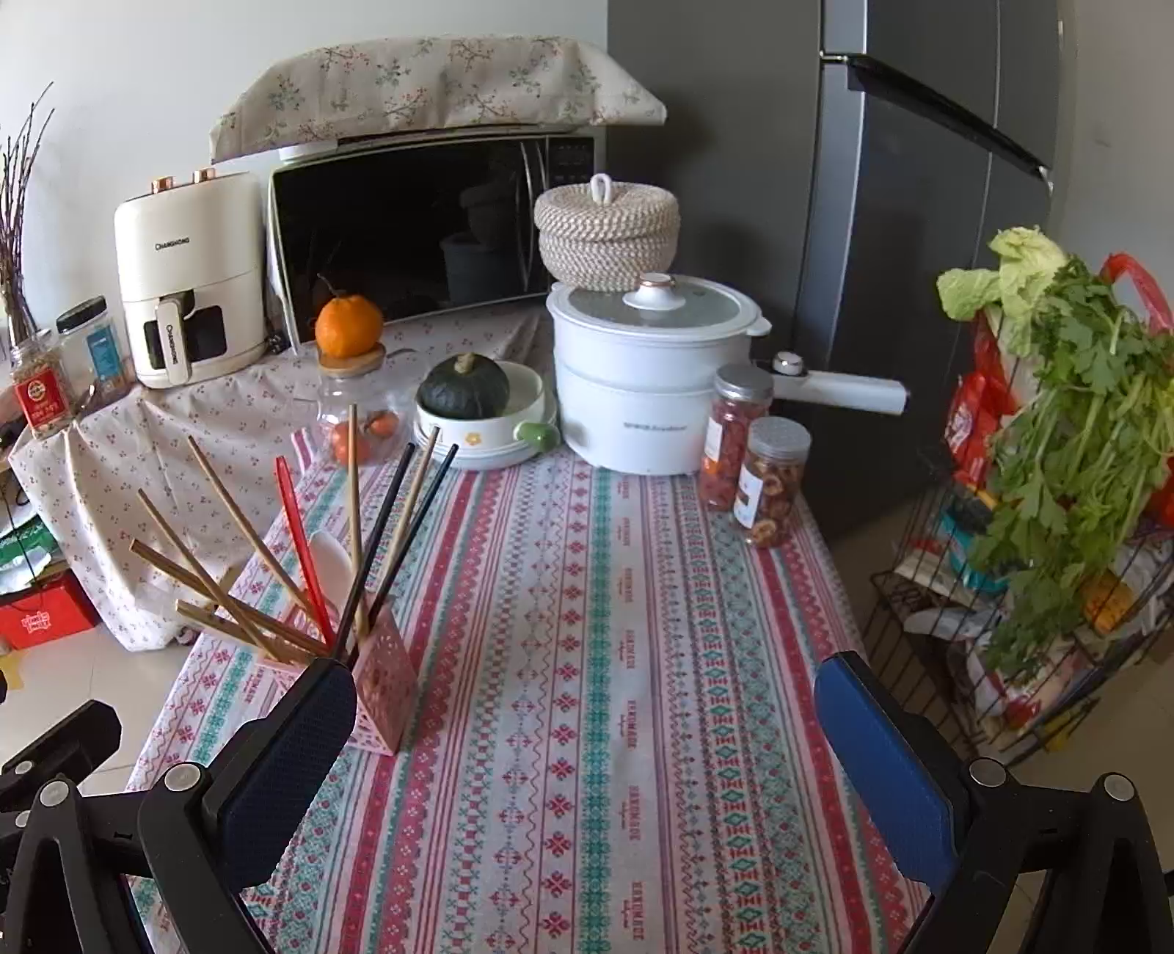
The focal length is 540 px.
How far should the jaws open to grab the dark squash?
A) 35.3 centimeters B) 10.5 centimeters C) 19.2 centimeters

B) 10.5 centimeters

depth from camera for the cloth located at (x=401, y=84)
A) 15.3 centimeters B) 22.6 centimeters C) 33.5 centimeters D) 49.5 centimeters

D) 49.5 centimeters

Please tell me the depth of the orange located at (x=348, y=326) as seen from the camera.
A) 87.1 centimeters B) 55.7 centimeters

B) 55.7 centimeters

